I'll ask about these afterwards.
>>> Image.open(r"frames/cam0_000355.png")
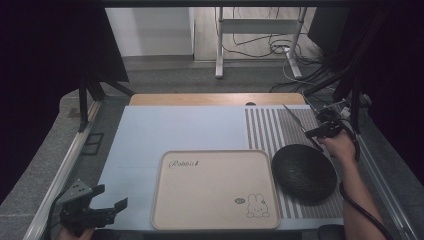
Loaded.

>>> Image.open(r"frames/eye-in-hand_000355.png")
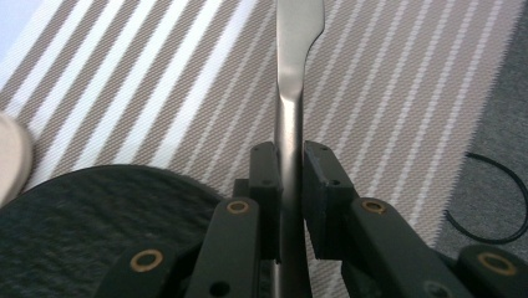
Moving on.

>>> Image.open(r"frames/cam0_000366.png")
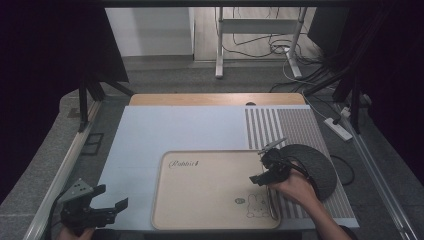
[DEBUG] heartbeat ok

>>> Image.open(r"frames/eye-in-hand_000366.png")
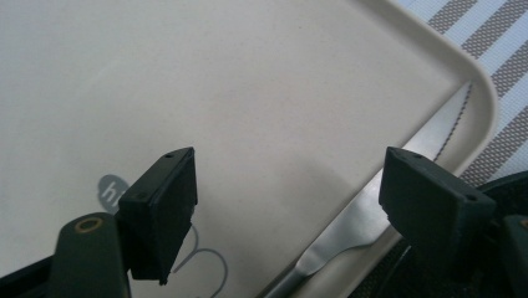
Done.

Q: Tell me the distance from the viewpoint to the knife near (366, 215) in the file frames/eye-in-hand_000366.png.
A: 0.135 m
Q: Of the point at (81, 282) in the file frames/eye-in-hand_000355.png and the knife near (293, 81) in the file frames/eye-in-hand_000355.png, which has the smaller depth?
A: The knife near (293, 81) in the file frames/eye-in-hand_000355.png
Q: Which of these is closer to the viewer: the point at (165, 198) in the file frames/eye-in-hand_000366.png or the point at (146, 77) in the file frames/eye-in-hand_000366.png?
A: The point at (165, 198) in the file frames/eye-in-hand_000366.png
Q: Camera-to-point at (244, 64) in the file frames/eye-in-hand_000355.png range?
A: 0.174 m
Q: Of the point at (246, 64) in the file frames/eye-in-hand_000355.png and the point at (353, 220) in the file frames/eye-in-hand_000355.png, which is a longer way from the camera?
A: The point at (246, 64) in the file frames/eye-in-hand_000355.png
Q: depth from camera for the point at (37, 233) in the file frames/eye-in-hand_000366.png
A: 0.150 m
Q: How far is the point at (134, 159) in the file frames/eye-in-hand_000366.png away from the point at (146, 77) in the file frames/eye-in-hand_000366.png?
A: 0.050 m
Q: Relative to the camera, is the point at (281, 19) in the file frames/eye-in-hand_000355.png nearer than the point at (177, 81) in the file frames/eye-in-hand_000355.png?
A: Yep
